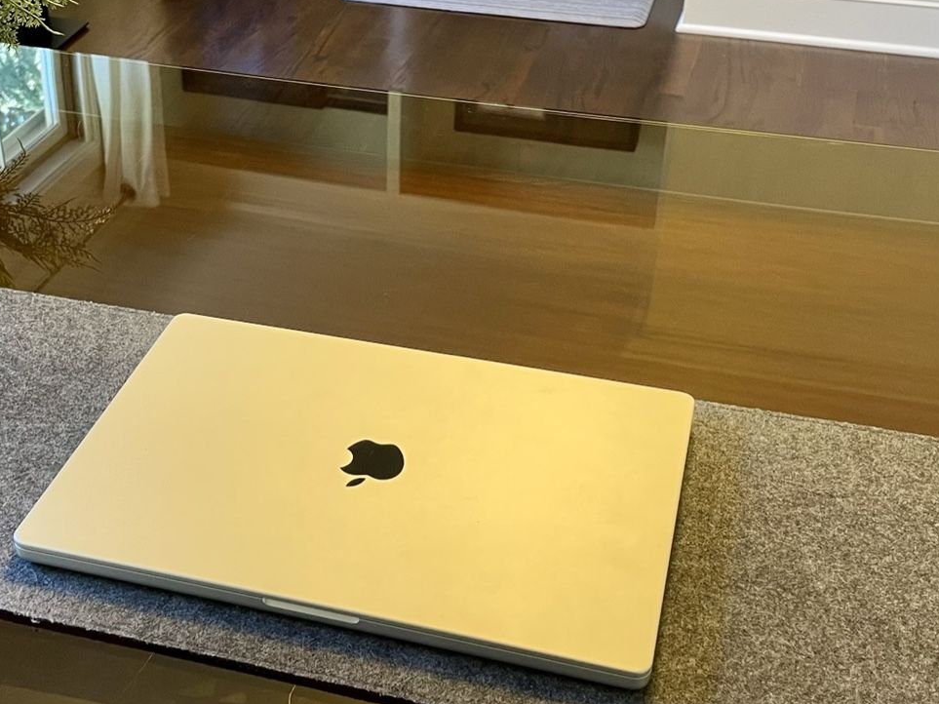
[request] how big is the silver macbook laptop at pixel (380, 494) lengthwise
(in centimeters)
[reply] Best guess, 36.8 cm.
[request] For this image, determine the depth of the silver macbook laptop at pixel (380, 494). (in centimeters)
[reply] 117.5 cm, roughly.
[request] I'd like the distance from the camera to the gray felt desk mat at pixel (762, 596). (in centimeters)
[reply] I'd estimate 113.5 cm.
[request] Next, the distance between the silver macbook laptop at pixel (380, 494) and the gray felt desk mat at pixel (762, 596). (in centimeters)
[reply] About 23.6 cm, straight-line.
